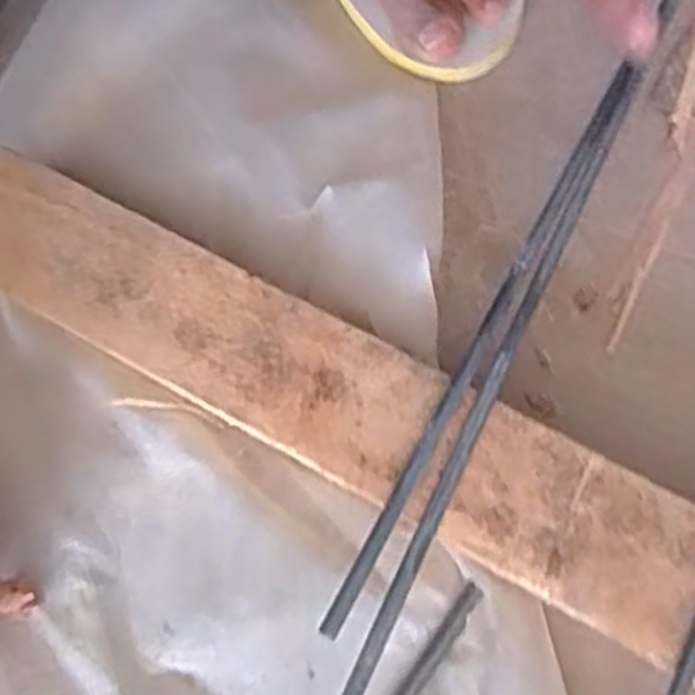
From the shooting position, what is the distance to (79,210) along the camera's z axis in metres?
0.379

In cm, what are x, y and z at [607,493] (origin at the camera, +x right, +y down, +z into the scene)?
(9.7, 5.3, 32.8)

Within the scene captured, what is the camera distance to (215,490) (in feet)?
1.212

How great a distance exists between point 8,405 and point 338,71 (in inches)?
8.24

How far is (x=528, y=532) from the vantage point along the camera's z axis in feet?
1.074

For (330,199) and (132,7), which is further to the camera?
(132,7)

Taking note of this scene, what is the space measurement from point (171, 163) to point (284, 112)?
57 mm

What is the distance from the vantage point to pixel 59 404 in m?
0.394

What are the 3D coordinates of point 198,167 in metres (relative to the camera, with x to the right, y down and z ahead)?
(-0.067, -0.085, 0.401)

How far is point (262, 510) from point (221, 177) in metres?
0.145

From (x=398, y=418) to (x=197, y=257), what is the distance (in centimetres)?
10.8

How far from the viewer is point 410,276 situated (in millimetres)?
372

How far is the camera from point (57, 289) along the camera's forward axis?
1.221ft

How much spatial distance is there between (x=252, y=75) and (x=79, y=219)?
0.104m

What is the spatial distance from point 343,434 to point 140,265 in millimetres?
111

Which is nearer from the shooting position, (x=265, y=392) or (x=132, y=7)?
(x=265, y=392)

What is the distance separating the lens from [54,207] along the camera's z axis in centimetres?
38.1

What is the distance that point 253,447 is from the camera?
1.250ft

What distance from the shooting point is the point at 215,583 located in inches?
14.23

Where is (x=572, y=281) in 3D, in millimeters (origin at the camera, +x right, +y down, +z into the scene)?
(103, -31, 387)

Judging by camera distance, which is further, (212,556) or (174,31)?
(174,31)
